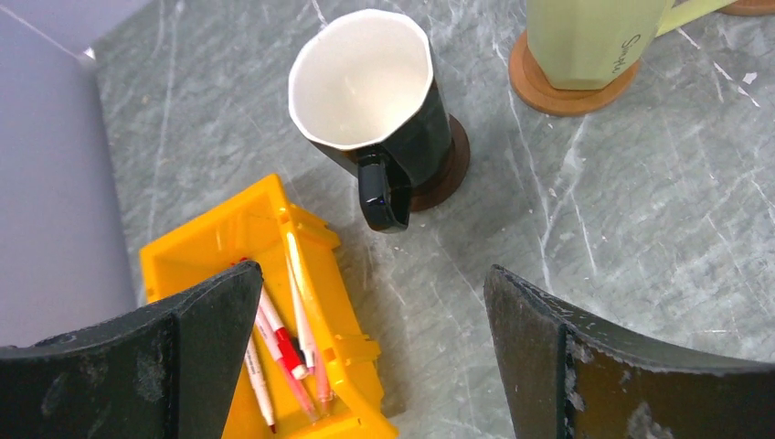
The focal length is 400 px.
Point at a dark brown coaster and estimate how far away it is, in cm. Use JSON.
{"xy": [429, 196], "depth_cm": 29.7}
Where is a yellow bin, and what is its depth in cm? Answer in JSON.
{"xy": [254, 229], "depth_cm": 29.7}
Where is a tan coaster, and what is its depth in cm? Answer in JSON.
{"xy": [557, 102], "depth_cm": 28.7}
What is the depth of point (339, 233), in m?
0.32
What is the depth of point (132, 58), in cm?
46.9
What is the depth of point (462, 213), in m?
0.29
